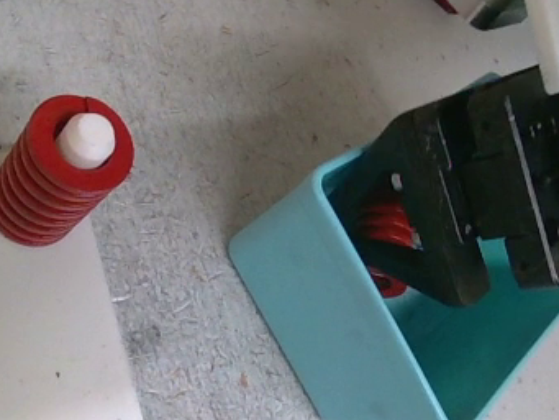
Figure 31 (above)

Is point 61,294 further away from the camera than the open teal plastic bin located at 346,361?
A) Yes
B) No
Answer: B
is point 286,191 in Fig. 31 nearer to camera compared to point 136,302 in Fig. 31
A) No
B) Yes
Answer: A
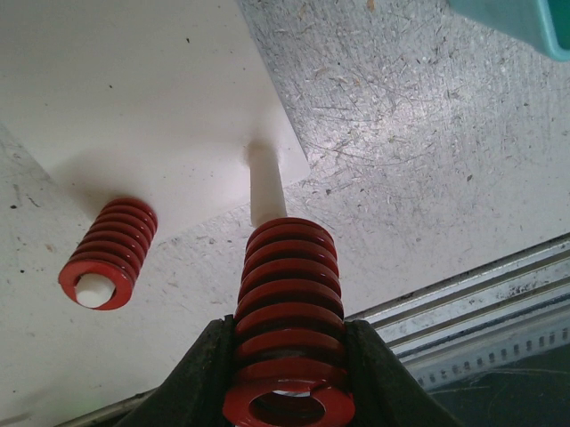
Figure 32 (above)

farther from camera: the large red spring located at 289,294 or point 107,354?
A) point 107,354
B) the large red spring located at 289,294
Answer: A
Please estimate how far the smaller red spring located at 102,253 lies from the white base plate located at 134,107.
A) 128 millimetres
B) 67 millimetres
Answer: B
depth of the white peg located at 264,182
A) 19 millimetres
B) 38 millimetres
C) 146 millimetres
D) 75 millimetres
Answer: C
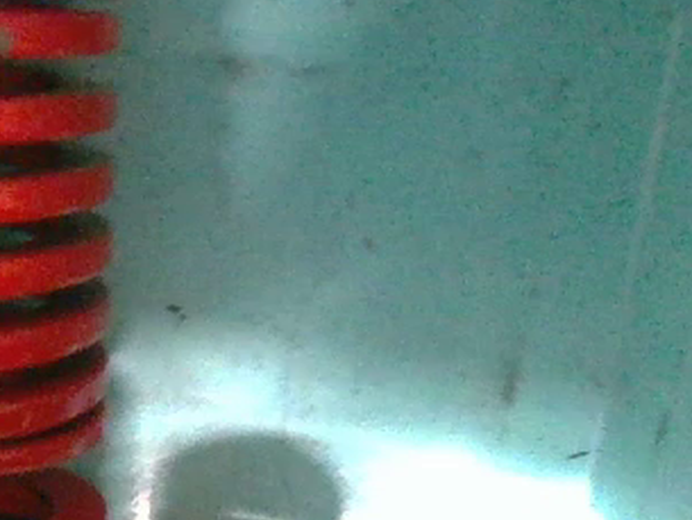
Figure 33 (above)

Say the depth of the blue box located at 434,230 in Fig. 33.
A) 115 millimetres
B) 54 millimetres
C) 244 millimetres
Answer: A
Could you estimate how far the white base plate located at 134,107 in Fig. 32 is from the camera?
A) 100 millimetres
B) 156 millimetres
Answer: B
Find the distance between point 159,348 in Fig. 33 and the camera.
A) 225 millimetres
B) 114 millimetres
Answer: B
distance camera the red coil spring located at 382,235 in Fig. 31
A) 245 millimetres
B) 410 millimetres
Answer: A
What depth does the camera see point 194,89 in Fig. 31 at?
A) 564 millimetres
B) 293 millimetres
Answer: B
